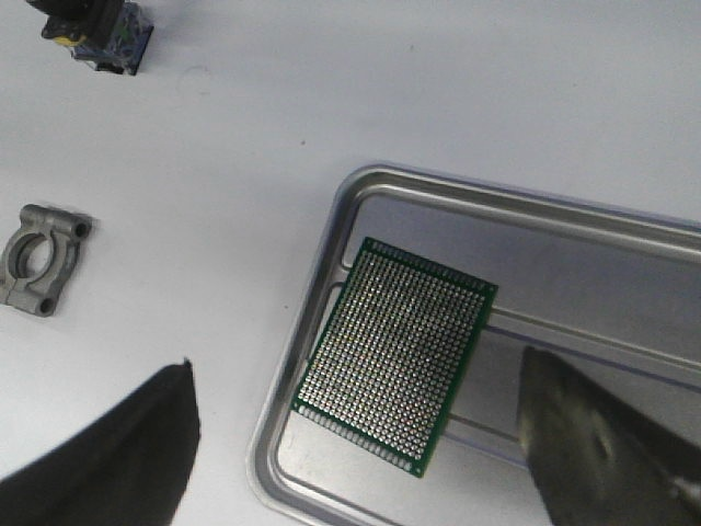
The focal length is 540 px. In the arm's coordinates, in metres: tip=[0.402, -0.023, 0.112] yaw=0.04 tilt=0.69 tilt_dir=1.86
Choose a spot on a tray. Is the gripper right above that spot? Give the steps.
Tray: pixel (599, 285)
Where the gripper would land: (414, 407)
Gap right in the image ≈ 0.075 m
Gap up in the image ≈ 0.044 m
Image right, in the arm's axes = (cos(yaw), sin(yaw)) = (cos(0.04), sin(0.04)) = (0.999, 0.040)
Image up, in the arm's axes = (-sin(yaw), cos(yaw)) = (-0.040, 0.999)
Move = gap right × image right + gap up × image up = 0.075 × (0.999, 0.040) + 0.044 × (-0.040, 0.999) = (0.073, 0.047) m
Target = tip + move = (0.402, -0.023) + (0.073, 0.047) = (0.475, 0.024) m
Length of the move = √(0.073² + 0.047²) = 0.087 m
Lined up (within 0.02 m)? 0.087 ≥ 0.02, so no
